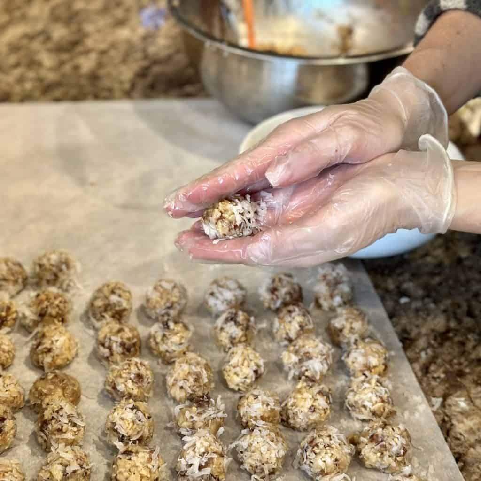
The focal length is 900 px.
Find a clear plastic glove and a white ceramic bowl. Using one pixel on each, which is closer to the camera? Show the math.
Clear plastic glove: pixel (323, 143), depth: about 60.8 cm
White ceramic bowl: pixel (387, 241), depth: about 70.7 cm
Depths: 60.8 < 70.7
Closer: clear plastic glove
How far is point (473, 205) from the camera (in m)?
0.601
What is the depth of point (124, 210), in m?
0.813
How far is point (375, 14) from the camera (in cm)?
92.2
